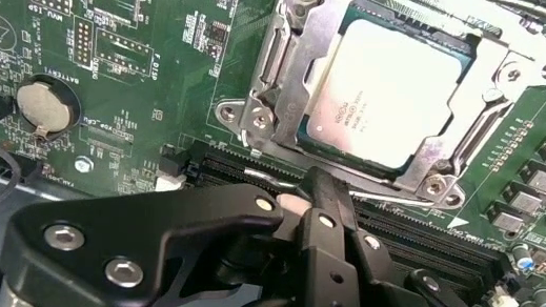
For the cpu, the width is 4.4 cm.
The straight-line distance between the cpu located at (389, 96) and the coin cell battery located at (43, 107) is 12.8 cm.
